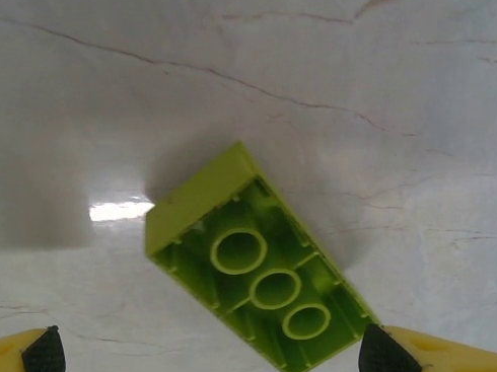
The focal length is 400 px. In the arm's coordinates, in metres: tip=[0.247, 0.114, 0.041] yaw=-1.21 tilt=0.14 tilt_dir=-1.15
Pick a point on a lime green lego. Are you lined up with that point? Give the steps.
Lime green lego: pixel (224, 234)
Where the gripper would land: (206, 322)
Offset right in the image ≈ 0.005 m
Offset up in the image ≈ 0.025 m
Image right, in the arm's axes = (cos(yaw), sin(yaw)) = (cos(-1.21), sin(-1.21)) = (0.353, -0.936)
Image up, in the arm's axes = (-sin(yaw), cos(yaw)) = (0.936, 0.353)
Move = offset right × image right + offset up × image up = 0.005 × (0.353, -0.936) + 0.025 × (0.936, 0.353) = (0.025, 0.004) m
Goal = tip + move = (0.247, 0.114) + (0.025, 0.004) = (0.272, 0.118) m
Distance to move = √(0.025² + 0.004²) = 0.025 m
Lined up (within 0.02 m)? 0.025 ≥ 0.02, so no
